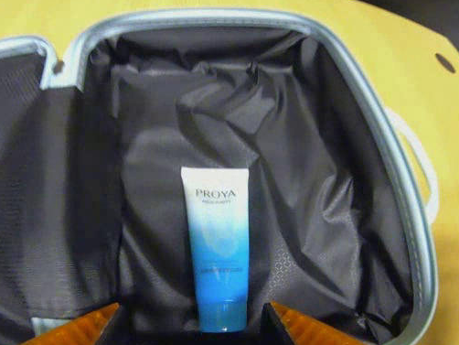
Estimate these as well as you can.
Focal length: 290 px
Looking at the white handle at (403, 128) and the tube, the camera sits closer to the tube.
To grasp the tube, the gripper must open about 3.6 centimetres.
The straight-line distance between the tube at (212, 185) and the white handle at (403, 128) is 27.2 centimetres.
